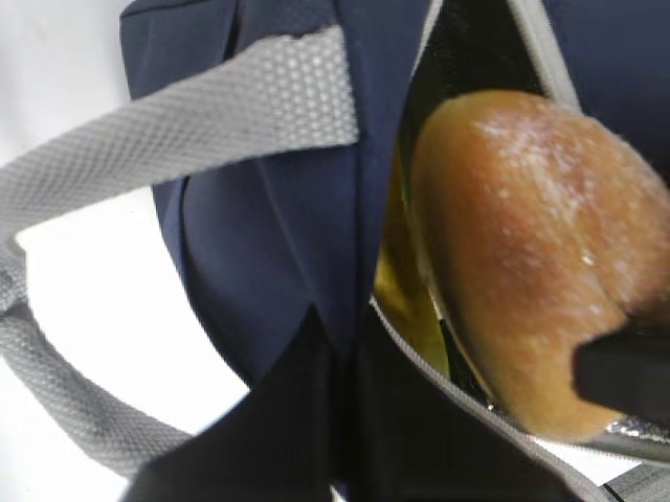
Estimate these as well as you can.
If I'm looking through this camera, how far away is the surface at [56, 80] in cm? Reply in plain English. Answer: Depth: 25.9 cm.
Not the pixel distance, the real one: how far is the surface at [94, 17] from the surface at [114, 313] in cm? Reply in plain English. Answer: I'd say 15.3 cm.
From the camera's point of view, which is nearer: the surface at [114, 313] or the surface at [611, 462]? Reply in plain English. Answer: It looks like the surface at [114, 313] is nearer.
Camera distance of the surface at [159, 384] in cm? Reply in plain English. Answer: The surface at [159, 384] sits about 29.2 cm away.
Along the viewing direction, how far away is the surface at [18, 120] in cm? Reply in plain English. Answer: Close to 25.8 cm.
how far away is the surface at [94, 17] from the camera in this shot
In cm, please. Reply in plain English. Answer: 26.0 cm or so.
